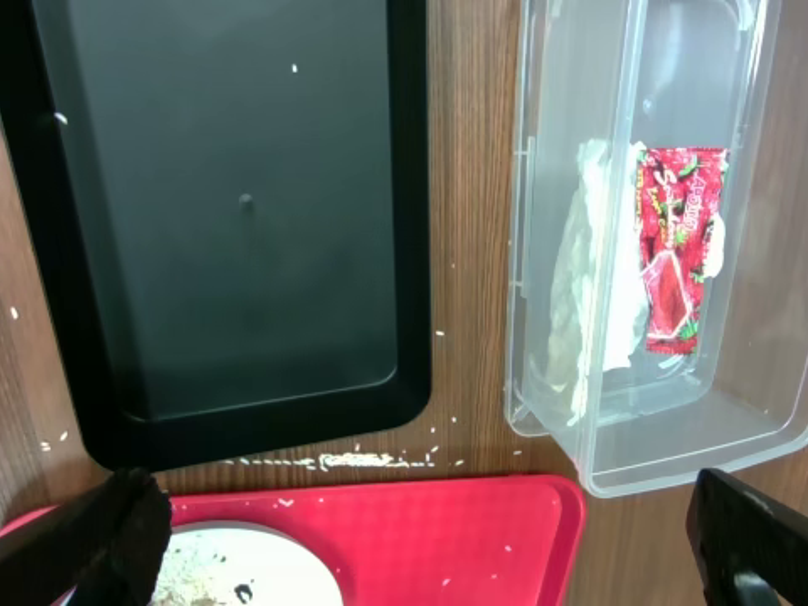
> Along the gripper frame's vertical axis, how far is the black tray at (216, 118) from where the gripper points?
3.5 centimetres up.
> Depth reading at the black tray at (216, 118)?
28.0 centimetres.
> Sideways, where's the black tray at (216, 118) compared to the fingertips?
10.9 centimetres to the left.
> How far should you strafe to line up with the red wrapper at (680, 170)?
15.5 centimetres to the right.
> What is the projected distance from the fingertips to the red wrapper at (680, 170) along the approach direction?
26.7 centimetres.
